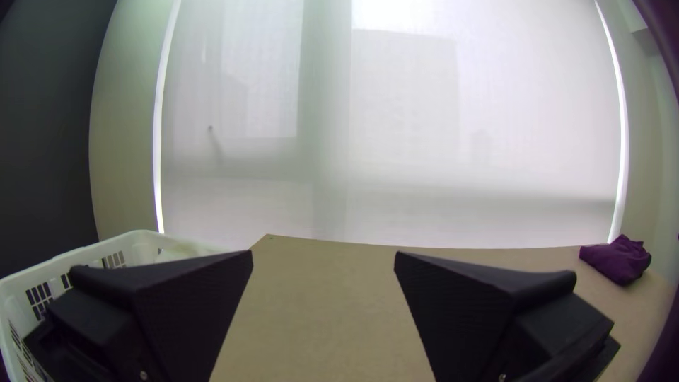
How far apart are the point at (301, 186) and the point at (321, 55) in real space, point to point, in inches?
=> 13.5
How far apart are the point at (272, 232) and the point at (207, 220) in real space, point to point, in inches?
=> 8.2
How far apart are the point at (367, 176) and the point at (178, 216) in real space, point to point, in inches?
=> 23.2
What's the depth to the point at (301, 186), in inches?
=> 24.2
